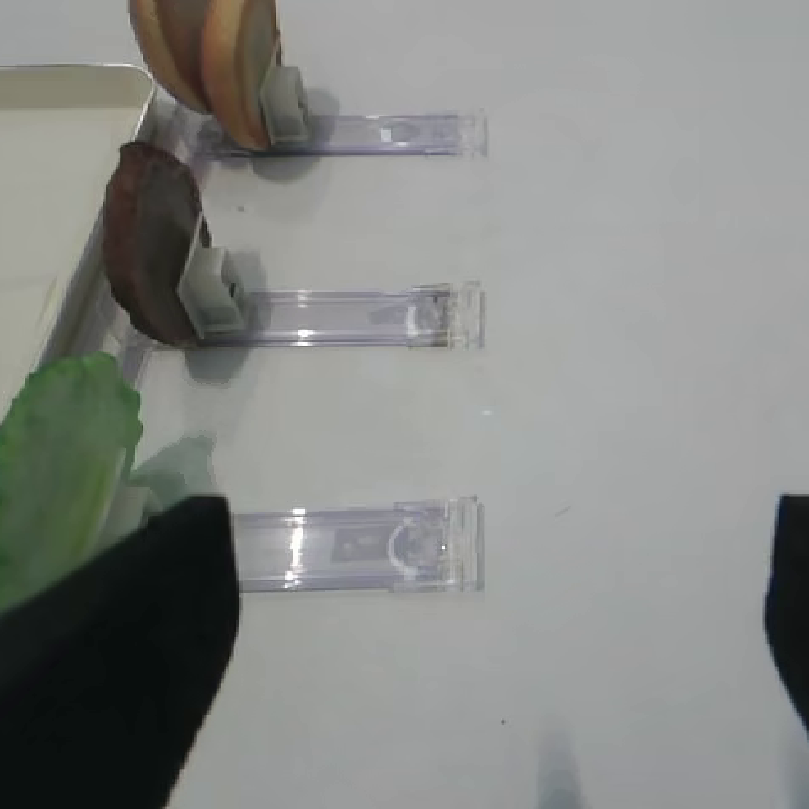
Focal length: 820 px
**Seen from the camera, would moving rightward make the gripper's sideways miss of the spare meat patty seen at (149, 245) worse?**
yes

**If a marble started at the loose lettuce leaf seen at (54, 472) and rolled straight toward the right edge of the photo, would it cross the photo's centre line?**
yes

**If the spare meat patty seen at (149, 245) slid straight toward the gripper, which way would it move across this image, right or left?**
right

